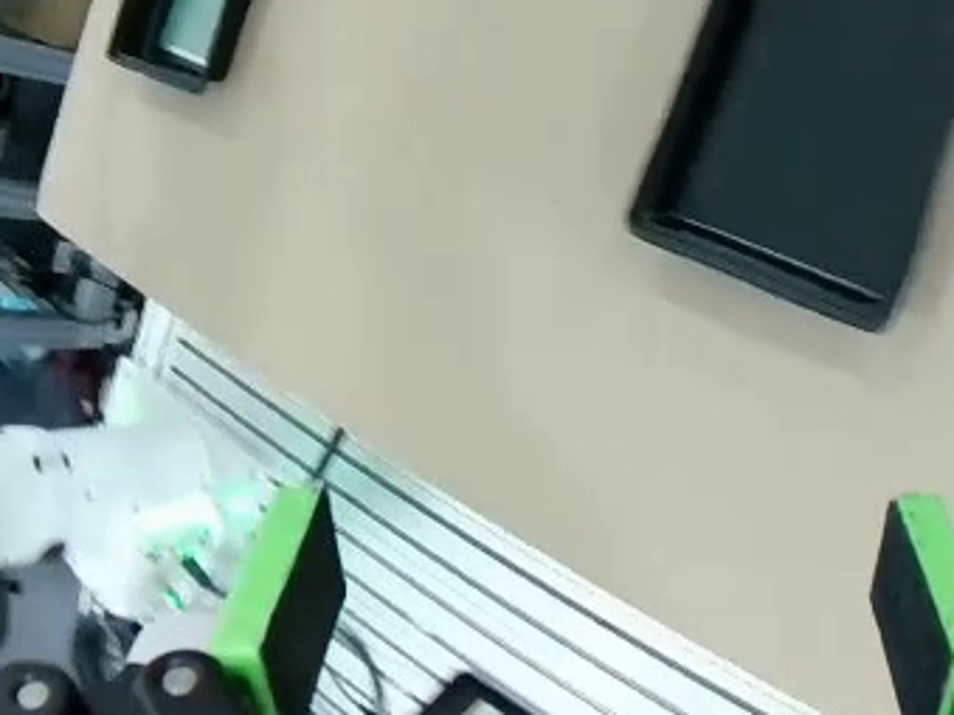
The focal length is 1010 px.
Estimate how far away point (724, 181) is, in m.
0.494
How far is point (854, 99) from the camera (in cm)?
46.6
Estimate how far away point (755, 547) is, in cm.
47.4
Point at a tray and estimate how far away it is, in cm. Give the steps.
Position in the image: (859, 4)
Opposite edges: (696, 44), (948, 134)
Apparent span = sqrt((948 - 696)^2 + (134 - 44)^2) = 268 px
Physical span ≈ 12.7 cm
Distance = focal length * physical span / apparent span = 1010 * 12.7 / 268 = 47.9 cm
